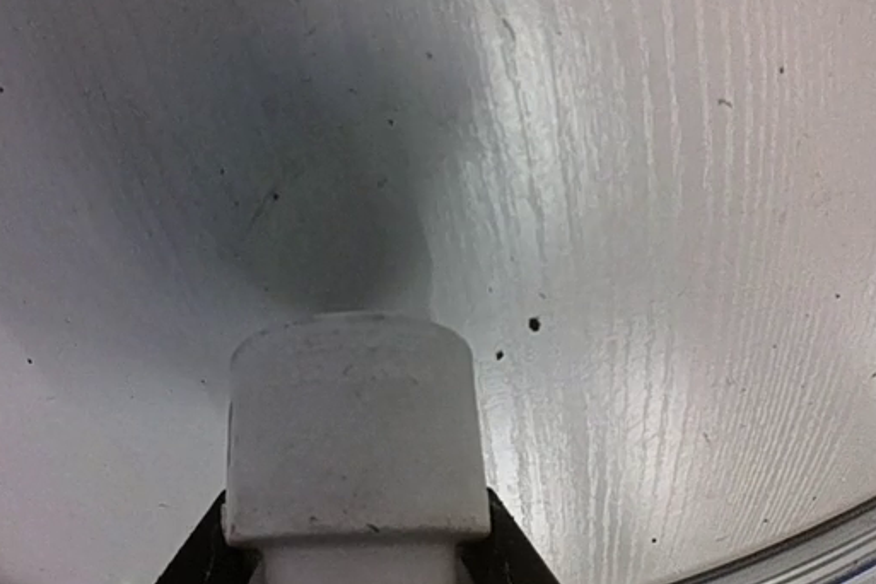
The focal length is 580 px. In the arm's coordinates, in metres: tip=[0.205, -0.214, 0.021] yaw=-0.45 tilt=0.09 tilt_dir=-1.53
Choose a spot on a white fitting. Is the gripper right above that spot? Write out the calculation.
White fitting: pixel (356, 489)
Going straight down, the gripper lands at: (360, 403)
Offset right in the image ≈ -0.002 m
Offset up in the image ≈ 0.027 m, after correcting for the viewing angle (in raw pixels, the point is below the landing spot)
Image right, in the arm's axes = (cos(yaw), sin(yaw)) = (cos(-0.45), sin(-0.45)) = (0.900, -0.435)
Image up, in the arm's axes = (-sin(yaw), cos(yaw)) = (0.435, 0.900)
Move = offset right · image right + offset up · image up = -0.002 · (0.900, -0.435) + 0.027 · (0.435, 0.900) = (0.010, 0.025) m
Goal = tip + move = (0.205, -0.214) + (0.010, 0.025) = (0.215, -0.189) m
Length of the move = √(0.010² + 0.025²) = 0.027 m
Lined up (within 0.02 m)? 0.027 ≥ 0.02, so no
